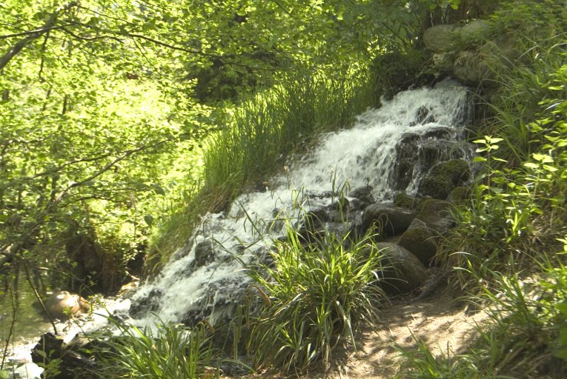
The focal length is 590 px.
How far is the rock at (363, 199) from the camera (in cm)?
695.7
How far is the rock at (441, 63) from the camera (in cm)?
834.4
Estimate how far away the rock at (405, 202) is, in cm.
631.6
